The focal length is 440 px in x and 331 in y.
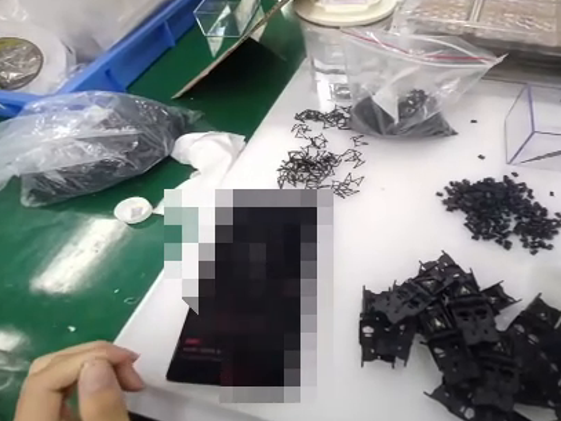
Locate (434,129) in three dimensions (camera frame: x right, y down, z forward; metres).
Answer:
(0.134, -0.092, 0.365)

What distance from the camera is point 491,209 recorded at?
33.7 centimetres

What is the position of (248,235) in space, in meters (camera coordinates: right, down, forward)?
(-0.025, 0.024, 0.367)

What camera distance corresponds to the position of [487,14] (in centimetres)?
39.0

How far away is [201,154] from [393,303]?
0.823 ft

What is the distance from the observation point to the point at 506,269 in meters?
0.317

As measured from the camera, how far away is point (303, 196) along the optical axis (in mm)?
377

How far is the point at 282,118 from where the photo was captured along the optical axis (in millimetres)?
443

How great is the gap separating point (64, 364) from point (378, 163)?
0.271 metres

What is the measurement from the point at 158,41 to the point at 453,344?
53.8 cm

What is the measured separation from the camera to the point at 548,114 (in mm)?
380

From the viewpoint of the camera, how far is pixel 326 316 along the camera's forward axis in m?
0.326

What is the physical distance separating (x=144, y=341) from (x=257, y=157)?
0.197 meters

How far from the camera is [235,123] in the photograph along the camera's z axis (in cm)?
53.7

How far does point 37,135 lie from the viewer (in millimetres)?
411

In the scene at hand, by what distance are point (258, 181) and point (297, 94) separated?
16.4 cm

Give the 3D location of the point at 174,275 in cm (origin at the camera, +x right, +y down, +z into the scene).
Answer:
(-7.3, 5.7, 34.0)
